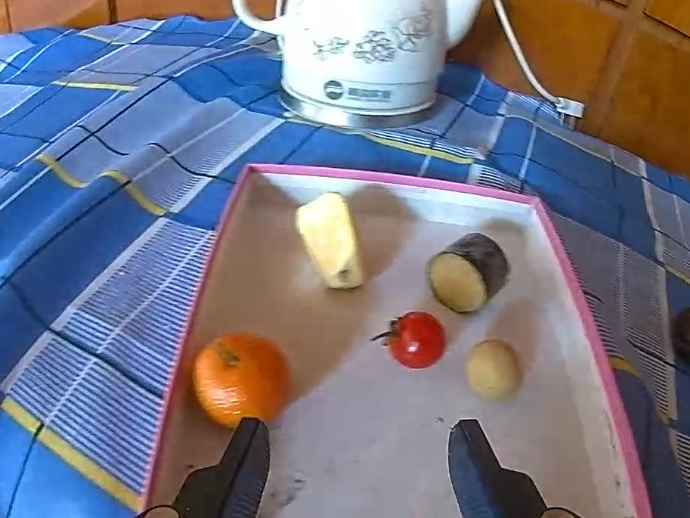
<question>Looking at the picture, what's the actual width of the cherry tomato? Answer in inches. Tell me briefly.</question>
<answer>1.1 inches wide.</answer>
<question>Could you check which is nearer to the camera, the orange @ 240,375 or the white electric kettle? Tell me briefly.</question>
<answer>Closer: the orange</answer>
